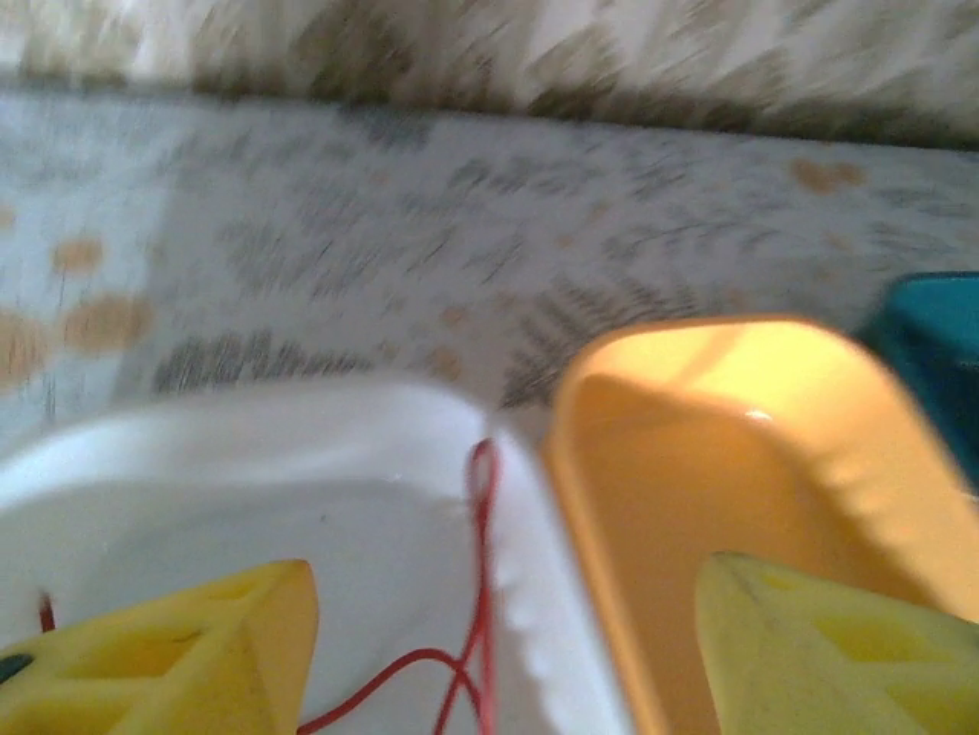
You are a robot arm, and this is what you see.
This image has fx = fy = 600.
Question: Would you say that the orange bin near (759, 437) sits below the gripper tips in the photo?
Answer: No.

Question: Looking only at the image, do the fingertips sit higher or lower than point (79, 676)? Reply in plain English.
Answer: In the image, the fingertips appear higher than point (79, 676).

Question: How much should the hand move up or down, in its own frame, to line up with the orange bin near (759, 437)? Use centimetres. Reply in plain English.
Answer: It's 8.7 cm down in the gripper's frame.

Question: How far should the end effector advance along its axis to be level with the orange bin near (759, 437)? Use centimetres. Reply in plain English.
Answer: 18.1 cm ahead.

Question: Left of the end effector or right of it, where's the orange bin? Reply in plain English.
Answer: Right for the orange bin.

